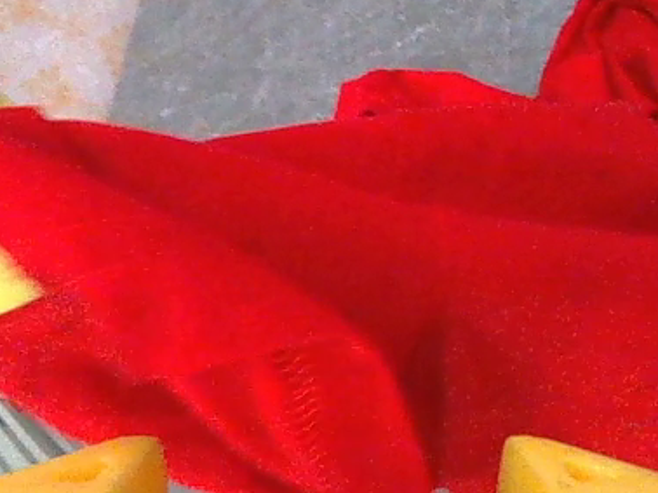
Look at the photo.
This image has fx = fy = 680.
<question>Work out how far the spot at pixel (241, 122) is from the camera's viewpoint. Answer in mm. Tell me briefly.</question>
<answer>The spot at pixel (241, 122) sits 494 mm from the camera.</answer>
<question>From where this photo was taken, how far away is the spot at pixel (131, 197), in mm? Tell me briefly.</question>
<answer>The estimated depth of the spot at pixel (131, 197) from the camera is 96 mm.</answer>
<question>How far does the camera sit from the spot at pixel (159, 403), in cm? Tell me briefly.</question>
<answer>The camera is separated from the spot at pixel (159, 403) by 13.7 cm.</answer>
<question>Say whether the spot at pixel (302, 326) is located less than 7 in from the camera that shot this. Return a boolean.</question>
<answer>true</answer>
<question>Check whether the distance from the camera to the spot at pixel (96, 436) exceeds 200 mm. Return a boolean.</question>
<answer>false</answer>
